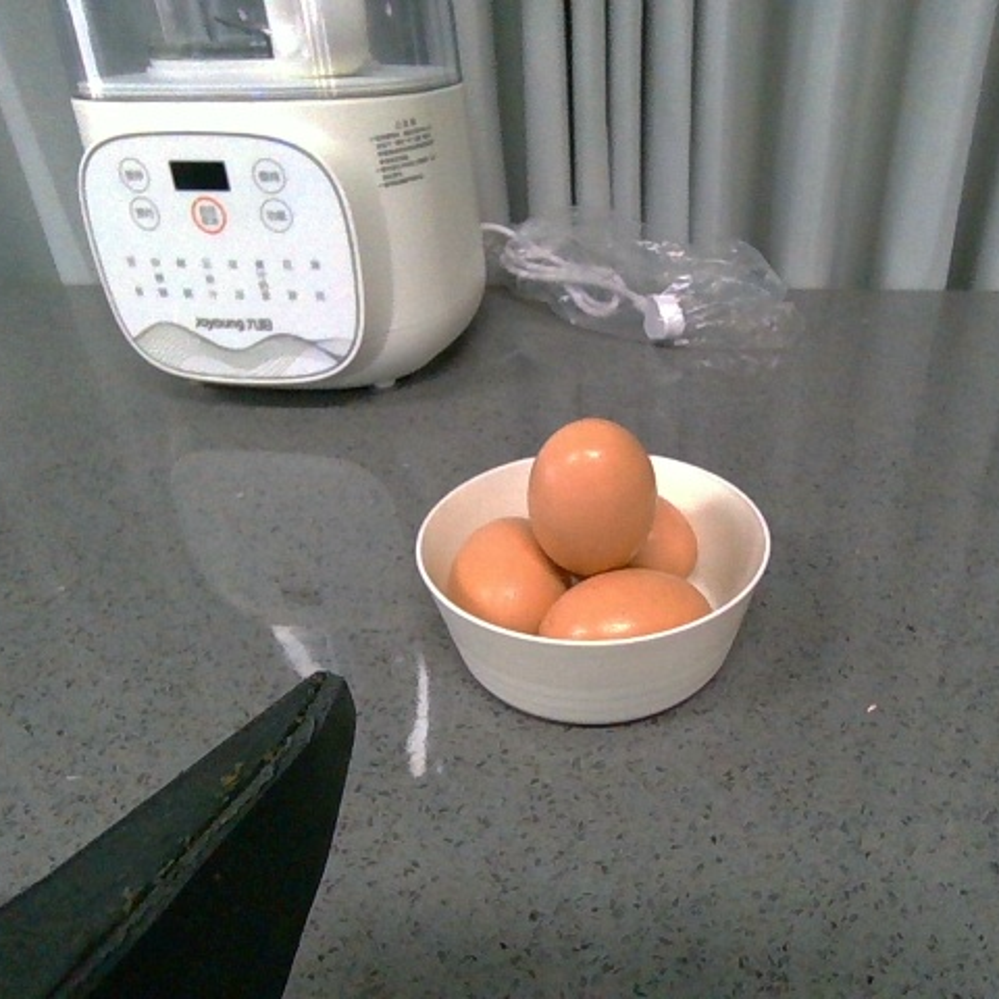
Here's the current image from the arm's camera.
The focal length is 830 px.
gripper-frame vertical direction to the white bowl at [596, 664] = down
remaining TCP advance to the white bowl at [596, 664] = 10.6 centimetres
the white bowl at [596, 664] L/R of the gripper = left
